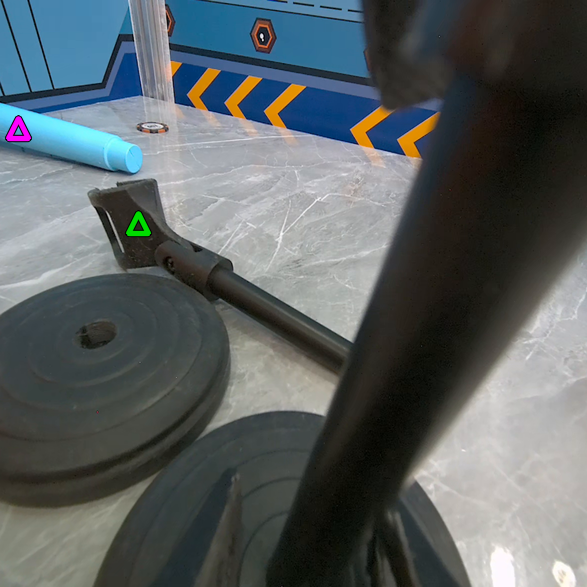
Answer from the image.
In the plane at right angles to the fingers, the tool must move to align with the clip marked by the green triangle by 3.9in to the left and 1.3in up.
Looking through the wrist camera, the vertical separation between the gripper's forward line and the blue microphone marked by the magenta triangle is 3.0in up.
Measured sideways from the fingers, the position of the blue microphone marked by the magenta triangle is 11.0in to the left.
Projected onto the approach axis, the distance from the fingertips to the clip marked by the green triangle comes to 5.2in.
